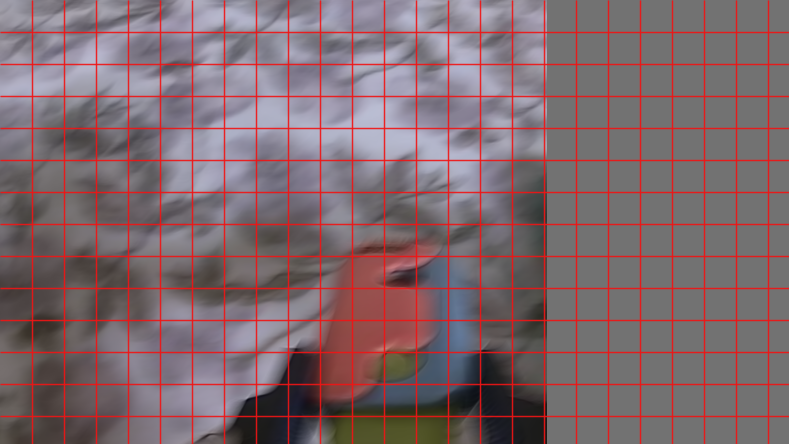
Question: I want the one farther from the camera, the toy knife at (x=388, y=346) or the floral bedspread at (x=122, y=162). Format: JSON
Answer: {"answer": "floral bedspread"}

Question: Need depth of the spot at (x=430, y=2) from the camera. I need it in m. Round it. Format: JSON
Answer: {"answer_m": 0.34}

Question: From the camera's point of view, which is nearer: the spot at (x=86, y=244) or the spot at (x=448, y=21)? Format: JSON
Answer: {"answer": "spot at (x=86, y=244)"}

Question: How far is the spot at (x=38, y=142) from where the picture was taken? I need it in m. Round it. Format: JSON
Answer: {"answer_m": 0.28}

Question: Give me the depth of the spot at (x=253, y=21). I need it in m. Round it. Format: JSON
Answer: {"answer_m": 0.32}

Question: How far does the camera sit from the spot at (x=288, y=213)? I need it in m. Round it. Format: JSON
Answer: {"answer_m": 0.25}

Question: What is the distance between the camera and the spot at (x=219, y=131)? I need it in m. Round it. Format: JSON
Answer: {"answer_m": 0.27}

